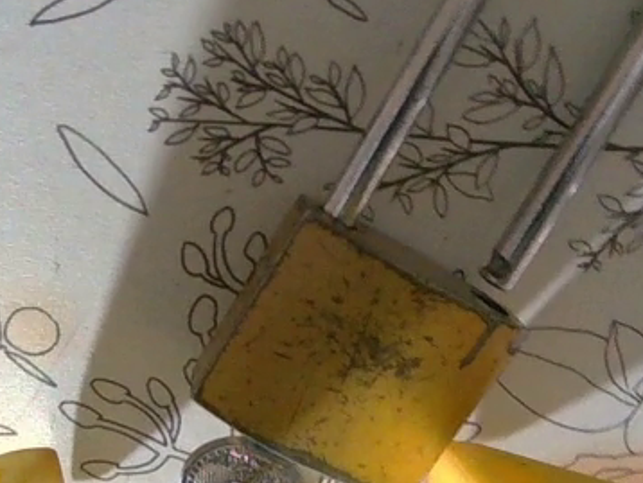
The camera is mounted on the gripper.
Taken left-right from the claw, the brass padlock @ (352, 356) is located 12 millimeters to the right.
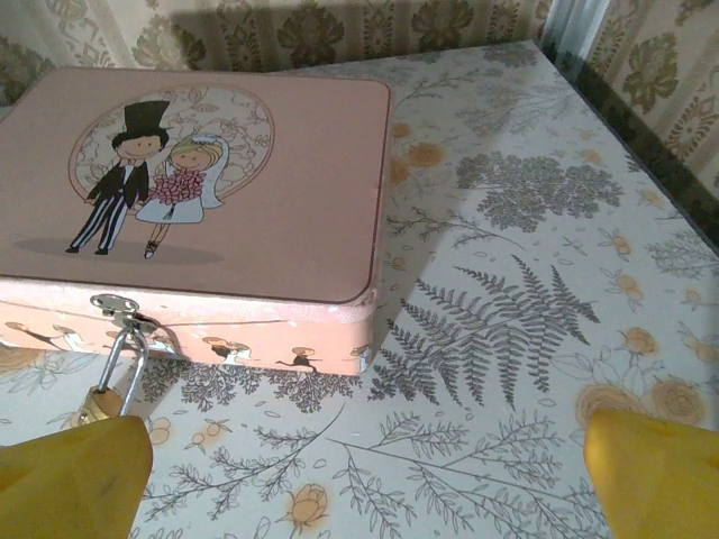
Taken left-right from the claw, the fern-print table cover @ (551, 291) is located 128 millimeters to the right.
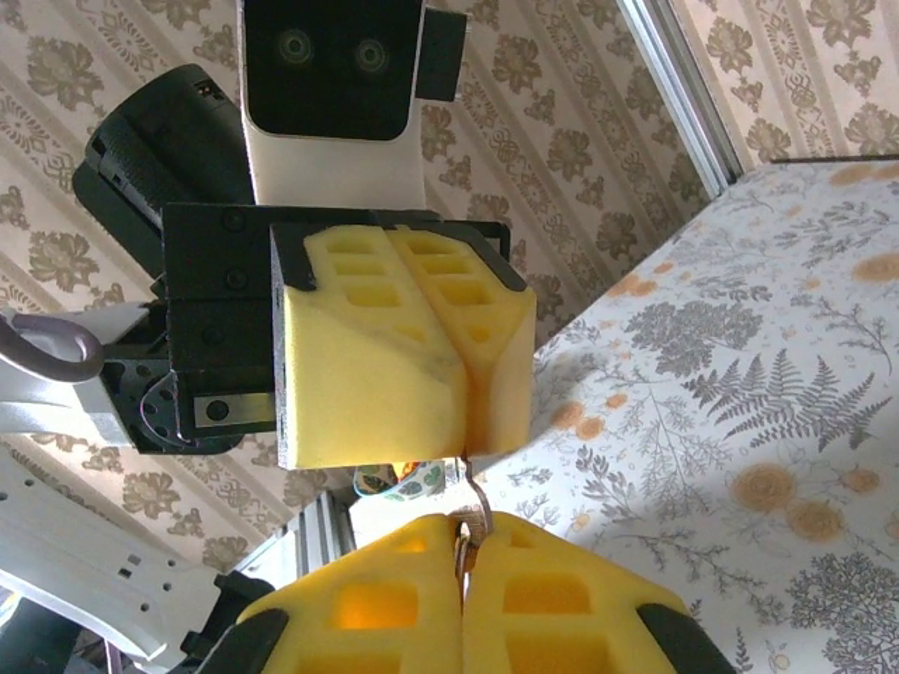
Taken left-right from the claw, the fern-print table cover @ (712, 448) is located 206 millimeters to the right.
